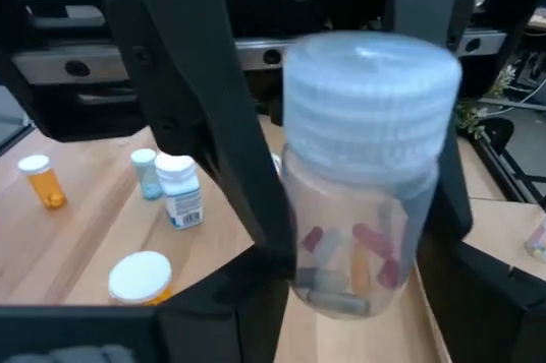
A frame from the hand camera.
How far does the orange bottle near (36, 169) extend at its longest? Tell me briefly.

At its longest, the orange bottle near (36, 169) measures roughly 62 mm.

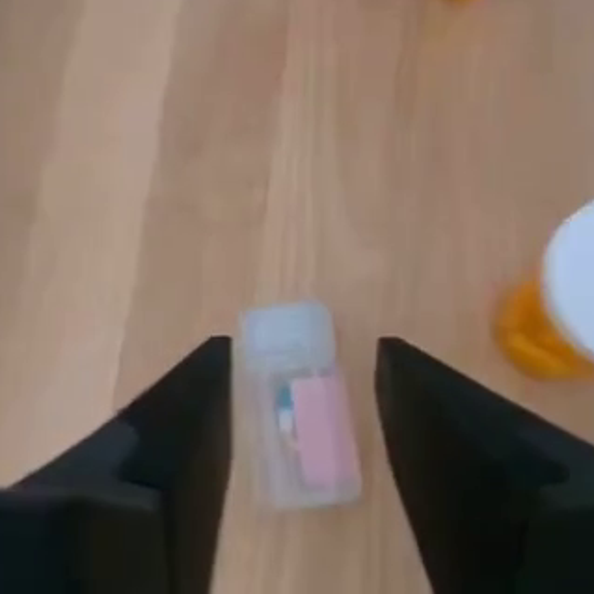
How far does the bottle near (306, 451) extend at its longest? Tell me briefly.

At its longest, the bottle near (306, 451) measures roughly 67 mm.

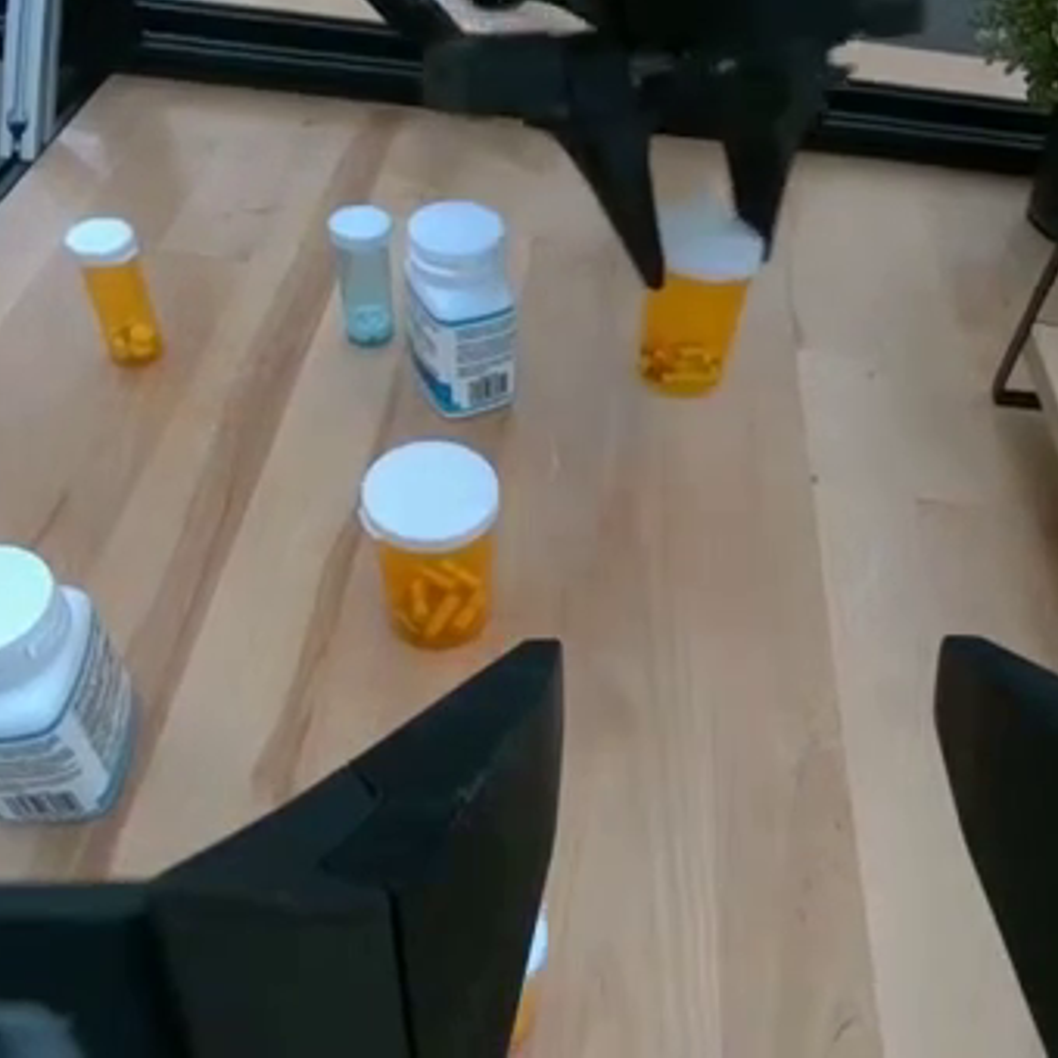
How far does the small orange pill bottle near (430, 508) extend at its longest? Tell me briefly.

At its longest, the small orange pill bottle near (430, 508) measures roughly 74 mm.

